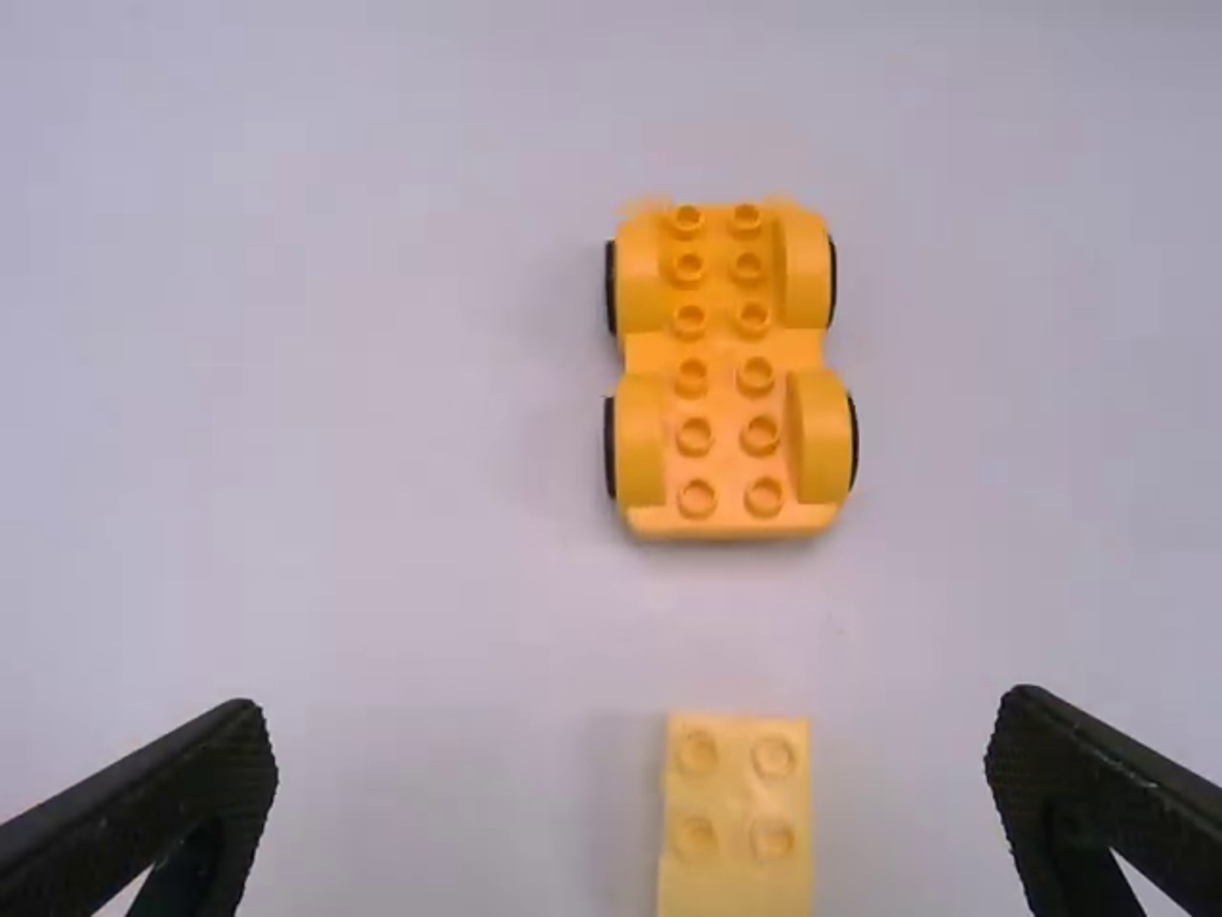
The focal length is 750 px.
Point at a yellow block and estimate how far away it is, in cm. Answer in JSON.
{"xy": [736, 778], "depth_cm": 16.1}
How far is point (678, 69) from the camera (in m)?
0.254
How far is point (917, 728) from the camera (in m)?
0.178
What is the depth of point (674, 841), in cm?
15.8
